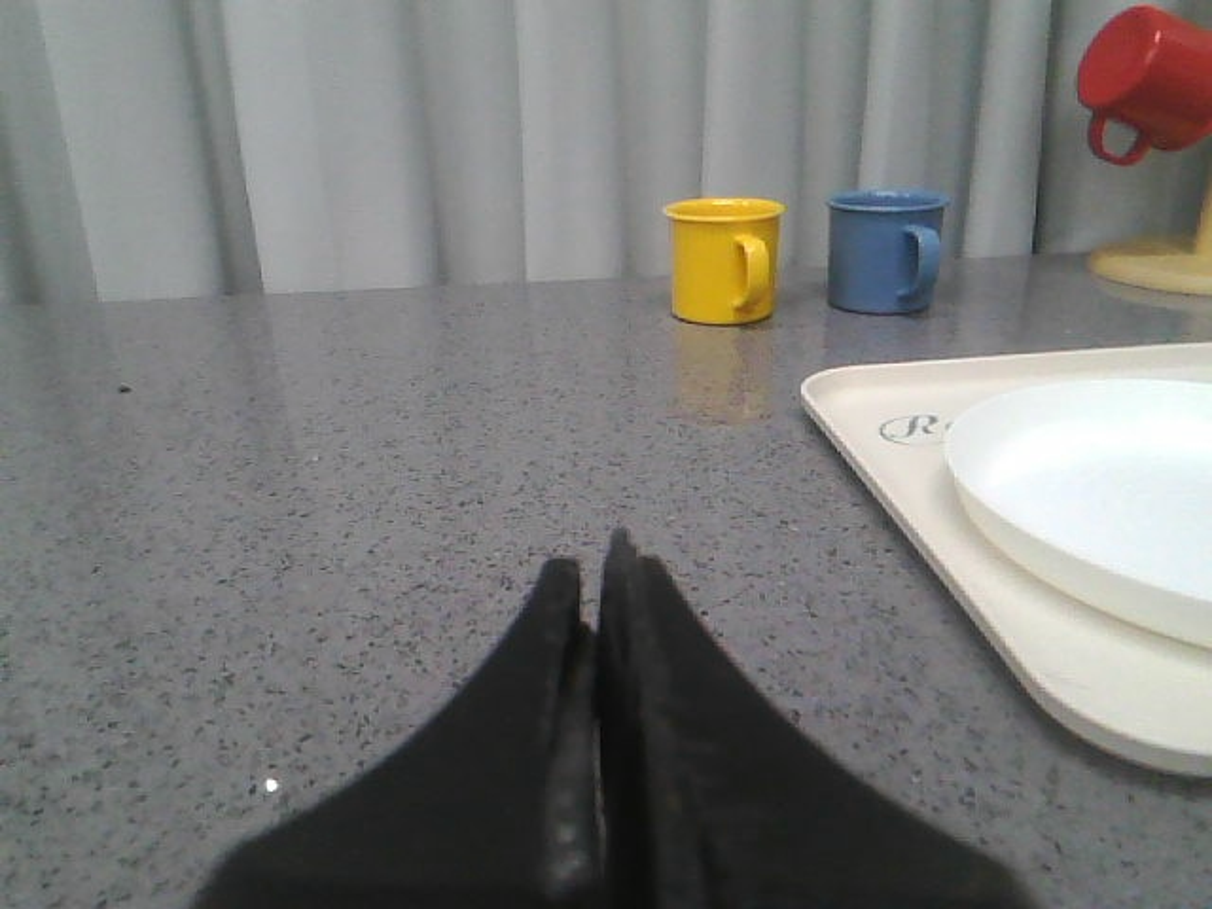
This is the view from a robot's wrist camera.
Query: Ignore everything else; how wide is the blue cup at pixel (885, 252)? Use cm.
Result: Maybe 7.5 cm.
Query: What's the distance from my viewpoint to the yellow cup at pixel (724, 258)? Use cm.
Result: The depth is 57.0 cm.
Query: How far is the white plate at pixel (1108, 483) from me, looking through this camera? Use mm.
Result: Roughly 356 mm from the viewpoint.
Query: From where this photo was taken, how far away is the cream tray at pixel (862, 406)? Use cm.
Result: 44.2 cm.
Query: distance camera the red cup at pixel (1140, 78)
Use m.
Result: About 0.584 m.
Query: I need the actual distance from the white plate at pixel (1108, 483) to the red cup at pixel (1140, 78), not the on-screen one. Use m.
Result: It comes to 0.358 m.
